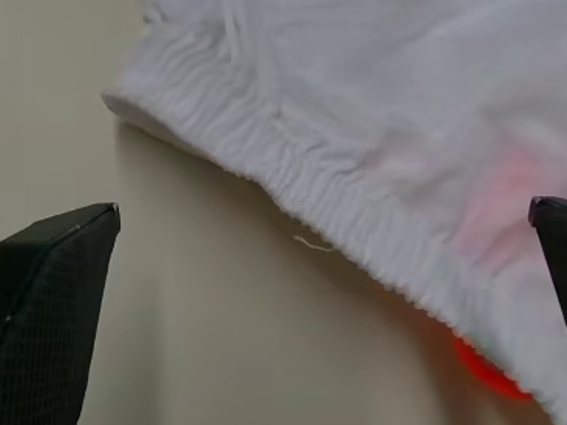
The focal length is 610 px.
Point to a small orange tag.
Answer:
(482, 363)

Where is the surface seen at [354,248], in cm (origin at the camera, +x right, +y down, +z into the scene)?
(1.4, 0.7, 12.1)

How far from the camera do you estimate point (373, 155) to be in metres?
0.130

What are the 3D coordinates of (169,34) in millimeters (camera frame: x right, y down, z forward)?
(-24, -38, 126)

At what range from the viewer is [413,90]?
13.7cm

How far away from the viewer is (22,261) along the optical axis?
0.072m

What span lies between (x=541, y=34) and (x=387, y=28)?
42mm

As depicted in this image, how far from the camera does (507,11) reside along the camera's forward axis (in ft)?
0.501

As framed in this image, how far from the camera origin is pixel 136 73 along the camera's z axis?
0.124 meters

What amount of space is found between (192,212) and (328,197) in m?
0.033

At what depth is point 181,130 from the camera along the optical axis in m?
0.121

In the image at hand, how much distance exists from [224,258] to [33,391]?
7.1 cm

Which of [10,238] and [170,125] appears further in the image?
[170,125]

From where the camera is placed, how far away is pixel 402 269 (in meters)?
0.124

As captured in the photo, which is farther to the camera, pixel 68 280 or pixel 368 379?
pixel 368 379

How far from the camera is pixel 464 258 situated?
0.131 m

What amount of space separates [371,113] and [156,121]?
0.046 meters
